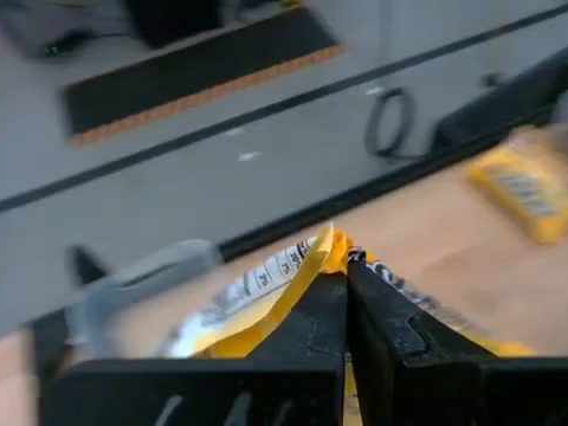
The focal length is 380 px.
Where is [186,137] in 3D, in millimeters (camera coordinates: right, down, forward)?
(-450, -349, 1824)

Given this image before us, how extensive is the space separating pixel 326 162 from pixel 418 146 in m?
0.423

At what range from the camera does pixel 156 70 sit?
7.023 ft

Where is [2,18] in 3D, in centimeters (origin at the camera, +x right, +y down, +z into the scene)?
(-147.6, -102.6, 213.2)

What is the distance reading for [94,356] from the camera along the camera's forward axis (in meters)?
0.410

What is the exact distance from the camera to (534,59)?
1967 millimetres

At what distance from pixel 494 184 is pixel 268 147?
1338 millimetres

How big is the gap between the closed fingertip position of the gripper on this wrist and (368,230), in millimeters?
386

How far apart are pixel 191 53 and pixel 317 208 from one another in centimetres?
201.1

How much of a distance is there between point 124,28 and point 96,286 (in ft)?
7.906

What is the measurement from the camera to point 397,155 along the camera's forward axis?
5.422ft

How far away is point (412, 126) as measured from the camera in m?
1.747

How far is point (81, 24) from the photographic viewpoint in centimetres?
238.8

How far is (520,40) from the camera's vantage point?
2074 mm

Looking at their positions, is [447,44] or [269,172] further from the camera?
[447,44]

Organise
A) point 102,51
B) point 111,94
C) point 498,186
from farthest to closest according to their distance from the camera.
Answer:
point 102,51 > point 111,94 > point 498,186

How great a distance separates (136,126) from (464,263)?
5.864 feet

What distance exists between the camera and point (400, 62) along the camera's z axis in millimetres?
2030

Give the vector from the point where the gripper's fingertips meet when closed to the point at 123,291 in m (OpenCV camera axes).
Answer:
(-0.187, 0.063, 0.309)

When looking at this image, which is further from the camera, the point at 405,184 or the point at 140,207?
the point at 140,207

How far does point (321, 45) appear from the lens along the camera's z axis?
2143mm

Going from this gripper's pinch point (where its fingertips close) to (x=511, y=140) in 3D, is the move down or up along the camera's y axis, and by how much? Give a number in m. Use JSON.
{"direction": "up", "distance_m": 0.123}

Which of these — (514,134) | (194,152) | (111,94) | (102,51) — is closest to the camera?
(514,134)

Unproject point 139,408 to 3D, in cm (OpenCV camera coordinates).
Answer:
(-1.4, 1.8, 3.7)

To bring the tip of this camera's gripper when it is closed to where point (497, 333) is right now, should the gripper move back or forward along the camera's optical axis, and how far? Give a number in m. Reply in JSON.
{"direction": "forward", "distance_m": 0.287}

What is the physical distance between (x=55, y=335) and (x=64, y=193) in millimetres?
1466

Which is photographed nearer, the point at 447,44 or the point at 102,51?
the point at 447,44
